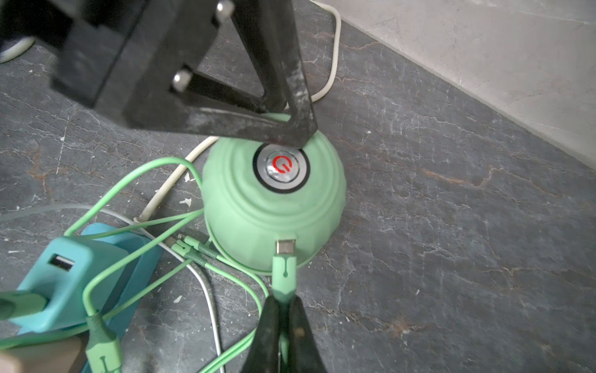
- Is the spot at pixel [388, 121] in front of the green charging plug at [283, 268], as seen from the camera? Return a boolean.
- false
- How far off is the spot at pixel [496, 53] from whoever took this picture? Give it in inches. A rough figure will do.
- Looks like 12 inches.
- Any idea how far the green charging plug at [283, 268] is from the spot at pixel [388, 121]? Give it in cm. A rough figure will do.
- Straight line: 26 centimeters.
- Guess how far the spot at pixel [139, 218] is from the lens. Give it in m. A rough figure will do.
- It's 0.18 meters away.
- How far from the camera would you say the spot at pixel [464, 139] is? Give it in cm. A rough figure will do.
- I'd say 28 centimeters.
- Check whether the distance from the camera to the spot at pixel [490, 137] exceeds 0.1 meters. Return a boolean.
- true
